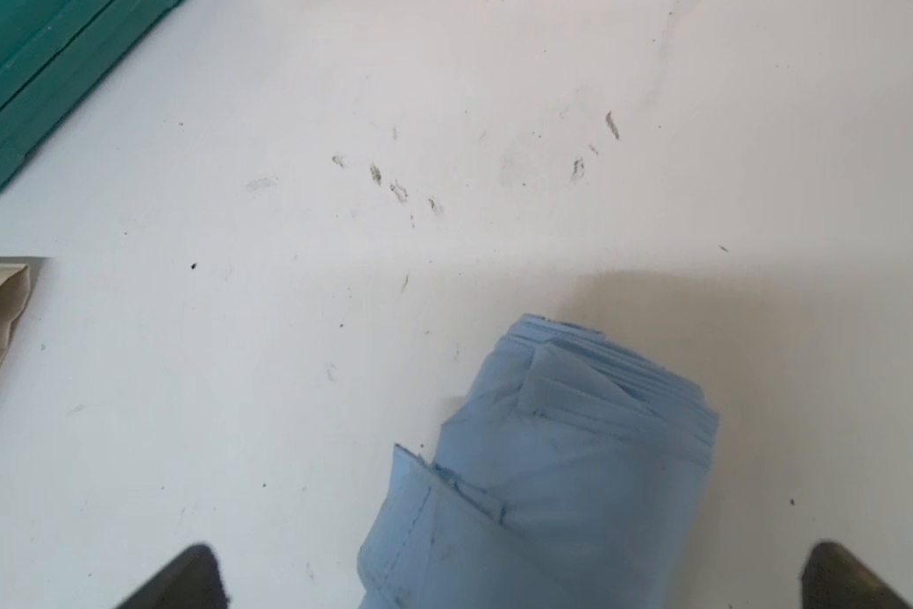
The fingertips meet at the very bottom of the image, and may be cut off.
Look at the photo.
<question>For this frame, decide whether the end effector is aligned with the blue umbrella @ <544, 505> to within 10 mm. Return JSON.</question>
<answer>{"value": false}</answer>
<question>The blue umbrella @ <544, 505>: still ahead of the fingertips after they advance 52 mm in the direction they face? Return JSON.</question>
<answer>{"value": false}</answer>
